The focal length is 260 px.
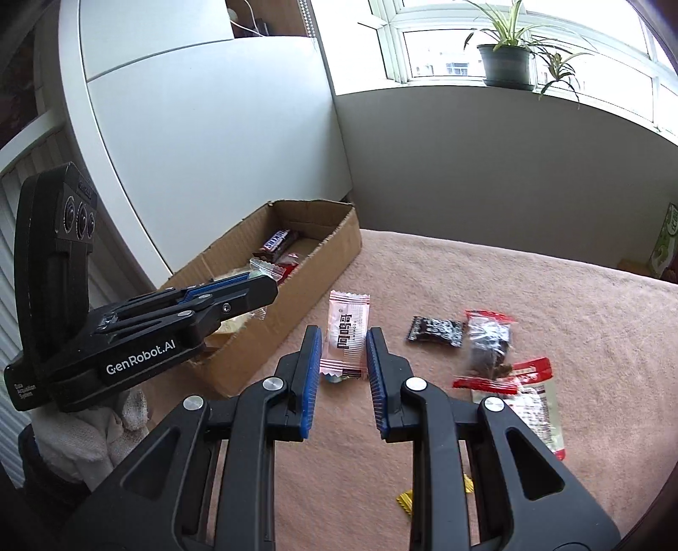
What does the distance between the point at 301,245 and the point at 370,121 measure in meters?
0.494

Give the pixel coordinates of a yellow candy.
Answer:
[406, 499]

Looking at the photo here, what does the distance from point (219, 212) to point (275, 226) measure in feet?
0.393

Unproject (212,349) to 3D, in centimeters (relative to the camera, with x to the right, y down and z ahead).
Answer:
(-12.9, 8.4, 23.1)

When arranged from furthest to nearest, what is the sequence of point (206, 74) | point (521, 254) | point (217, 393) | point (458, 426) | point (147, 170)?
1. point (206, 74)
2. point (147, 170)
3. point (521, 254)
4. point (217, 393)
5. point (458, 426)

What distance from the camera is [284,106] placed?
51.0 centimetres

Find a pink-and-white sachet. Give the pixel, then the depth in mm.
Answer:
(345, 327), 121 mm

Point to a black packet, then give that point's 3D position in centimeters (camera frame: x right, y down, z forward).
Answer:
(434,332), at (8.5, 5.8, 21.7)

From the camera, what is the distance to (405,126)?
621 mm

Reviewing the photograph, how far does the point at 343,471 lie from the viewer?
5.74 inches

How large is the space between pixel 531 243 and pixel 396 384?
796 millimetres

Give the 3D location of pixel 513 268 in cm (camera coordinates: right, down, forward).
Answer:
(20.4, 0.2, 25.8)

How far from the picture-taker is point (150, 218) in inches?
12.40

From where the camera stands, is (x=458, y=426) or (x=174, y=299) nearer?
(x=458, y=426)

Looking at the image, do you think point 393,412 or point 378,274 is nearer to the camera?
point 393,412

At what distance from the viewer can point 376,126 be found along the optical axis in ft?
2.160

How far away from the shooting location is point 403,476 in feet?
0.441

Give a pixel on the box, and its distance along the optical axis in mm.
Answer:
(335,255), 291 mm

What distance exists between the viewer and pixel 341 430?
6.81 inches

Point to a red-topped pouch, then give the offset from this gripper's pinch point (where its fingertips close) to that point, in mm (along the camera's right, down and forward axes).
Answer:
[537,406], offset (152, 72, 7)

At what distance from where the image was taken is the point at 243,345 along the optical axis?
202 mm

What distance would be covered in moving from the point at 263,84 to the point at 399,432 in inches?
23.79
